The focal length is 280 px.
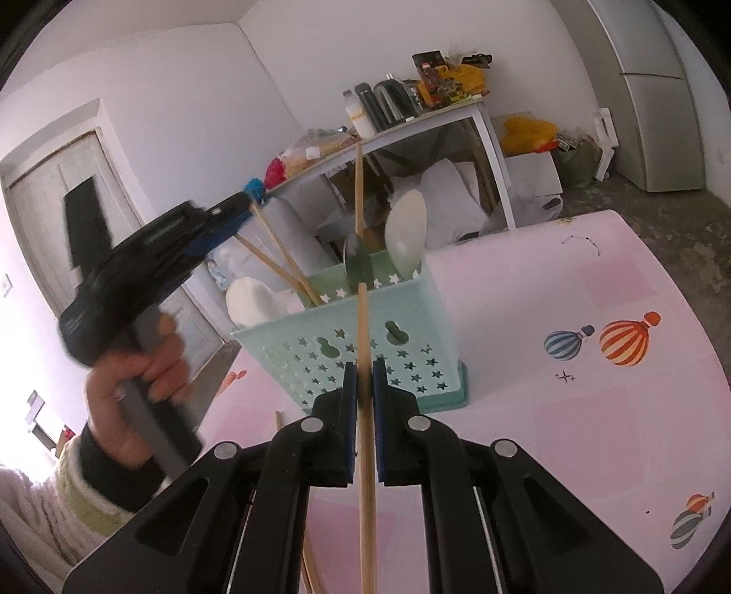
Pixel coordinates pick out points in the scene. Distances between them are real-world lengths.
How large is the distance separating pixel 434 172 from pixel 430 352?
142.0 cm

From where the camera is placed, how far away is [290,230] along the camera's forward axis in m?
1.120

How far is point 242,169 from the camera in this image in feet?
5.722

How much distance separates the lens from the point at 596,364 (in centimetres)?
19.4

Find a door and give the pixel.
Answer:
(55, 220)

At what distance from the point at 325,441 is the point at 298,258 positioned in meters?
1.104

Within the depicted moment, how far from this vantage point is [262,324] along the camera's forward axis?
0.706ft

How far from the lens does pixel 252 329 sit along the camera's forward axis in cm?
22.1

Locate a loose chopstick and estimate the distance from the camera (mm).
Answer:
(278, 418), 334 mm

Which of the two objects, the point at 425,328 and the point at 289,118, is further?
the point at 289,118

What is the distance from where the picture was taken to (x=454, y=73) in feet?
3.682

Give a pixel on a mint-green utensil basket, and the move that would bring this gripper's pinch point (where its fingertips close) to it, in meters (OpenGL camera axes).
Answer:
[417,310], offset (0.034, 0.031, -0.048)

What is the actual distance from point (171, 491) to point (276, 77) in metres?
2.954

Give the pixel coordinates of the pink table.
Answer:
(571,411)

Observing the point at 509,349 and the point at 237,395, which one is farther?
the point at 237,395

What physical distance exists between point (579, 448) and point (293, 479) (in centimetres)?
22.2

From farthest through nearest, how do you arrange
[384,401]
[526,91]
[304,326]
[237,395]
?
[526,91]
[237,395]
[304,326]
[384,401]

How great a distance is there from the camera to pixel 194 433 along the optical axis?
0.465 ft

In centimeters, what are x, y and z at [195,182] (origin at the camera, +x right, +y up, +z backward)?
(-107.3, 77.1, -146.1)

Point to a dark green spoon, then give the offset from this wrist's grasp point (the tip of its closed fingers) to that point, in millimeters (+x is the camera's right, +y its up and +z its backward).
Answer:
[357, 263], offset (-5, 62, -58)

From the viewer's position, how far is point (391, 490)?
204 millimetres

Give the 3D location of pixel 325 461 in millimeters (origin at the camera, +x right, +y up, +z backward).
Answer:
(-11, -47, -72)
